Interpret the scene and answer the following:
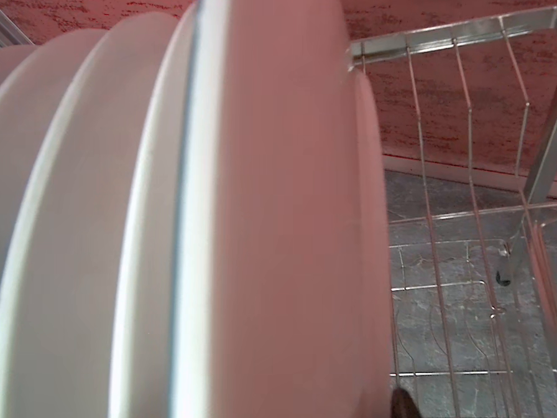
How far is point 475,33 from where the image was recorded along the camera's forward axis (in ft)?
0.646

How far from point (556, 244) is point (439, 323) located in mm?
157

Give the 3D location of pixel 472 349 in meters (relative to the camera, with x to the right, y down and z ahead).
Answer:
(0.205, 0.137, 0.428)

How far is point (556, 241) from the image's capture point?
0.444 meters

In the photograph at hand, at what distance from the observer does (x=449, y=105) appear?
0.443 meters

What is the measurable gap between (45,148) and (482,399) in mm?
449

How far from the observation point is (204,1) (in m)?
0.065

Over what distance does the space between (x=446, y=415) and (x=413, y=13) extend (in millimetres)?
362

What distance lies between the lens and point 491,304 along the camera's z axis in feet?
1.433

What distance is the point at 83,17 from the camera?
0.576 metres

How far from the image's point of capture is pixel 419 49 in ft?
0.674

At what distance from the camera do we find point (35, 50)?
11.3 cm

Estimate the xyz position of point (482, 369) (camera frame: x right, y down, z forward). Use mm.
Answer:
(210, 152, 418)

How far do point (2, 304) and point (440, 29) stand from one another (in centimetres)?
20.4
